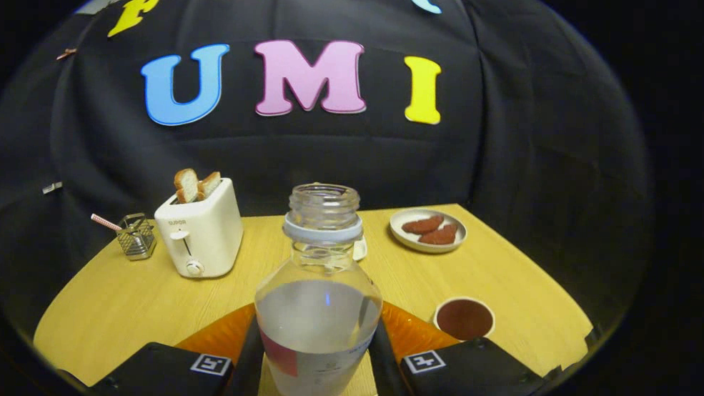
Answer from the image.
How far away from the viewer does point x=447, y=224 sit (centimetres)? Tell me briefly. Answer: 58.7 centimeters or so.
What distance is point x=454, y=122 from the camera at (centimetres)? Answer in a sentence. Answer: The depth is 83.7 centimeters.
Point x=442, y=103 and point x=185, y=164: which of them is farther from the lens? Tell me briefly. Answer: point x=442, y=103
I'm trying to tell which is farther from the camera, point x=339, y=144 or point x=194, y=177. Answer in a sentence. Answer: I'd go with point x=339, y=144.
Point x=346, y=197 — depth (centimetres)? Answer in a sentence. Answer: I'd say 8.9 centimeters.
